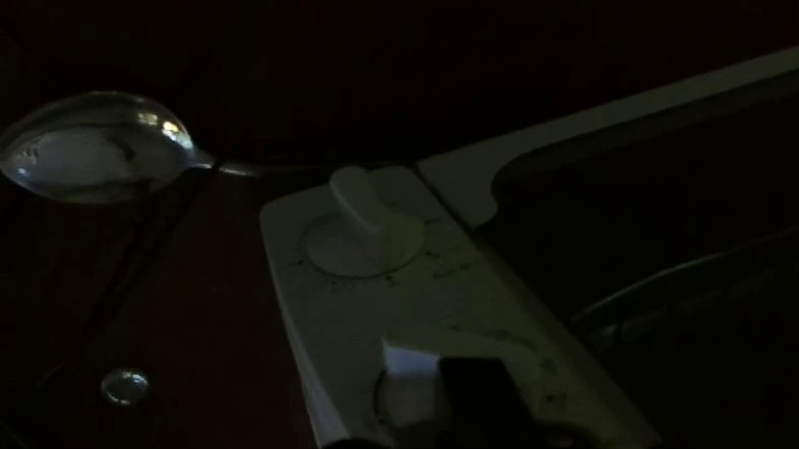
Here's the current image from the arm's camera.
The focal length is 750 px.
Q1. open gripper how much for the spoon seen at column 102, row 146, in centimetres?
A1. 4.0

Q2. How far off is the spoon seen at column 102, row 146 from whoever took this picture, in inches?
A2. 9.6

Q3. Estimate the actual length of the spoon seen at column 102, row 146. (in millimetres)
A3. 60

